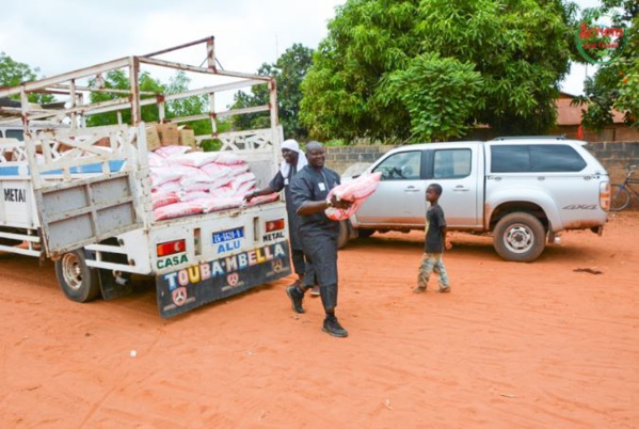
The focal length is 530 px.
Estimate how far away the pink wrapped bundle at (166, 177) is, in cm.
560.5
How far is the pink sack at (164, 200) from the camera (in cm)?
541.0
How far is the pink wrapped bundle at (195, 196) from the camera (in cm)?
579.5
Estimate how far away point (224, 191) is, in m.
6.152
